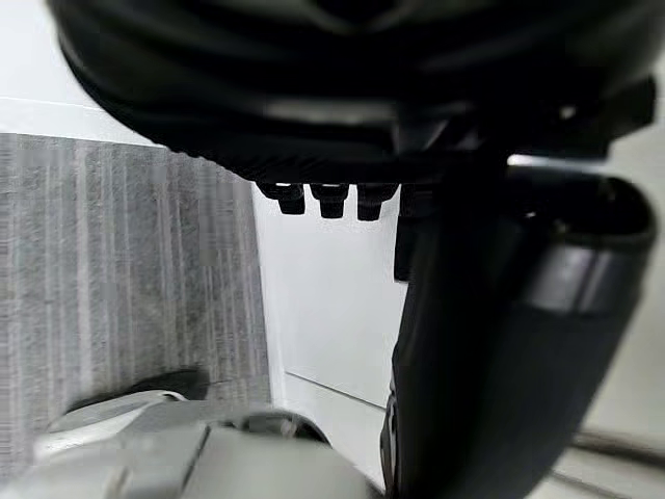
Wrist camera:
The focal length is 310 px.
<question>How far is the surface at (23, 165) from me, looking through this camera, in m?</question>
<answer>0.496 m</answer>
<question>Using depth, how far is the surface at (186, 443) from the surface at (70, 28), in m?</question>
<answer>0.095 m</answer>
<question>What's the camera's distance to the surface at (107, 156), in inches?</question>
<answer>21.7 in</answer>
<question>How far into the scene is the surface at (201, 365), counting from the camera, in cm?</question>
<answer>56.2 cm</answer>
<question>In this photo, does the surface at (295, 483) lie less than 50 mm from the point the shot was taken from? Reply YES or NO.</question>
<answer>NO</answer>
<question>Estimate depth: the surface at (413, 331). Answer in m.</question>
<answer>0.064 m</answer>
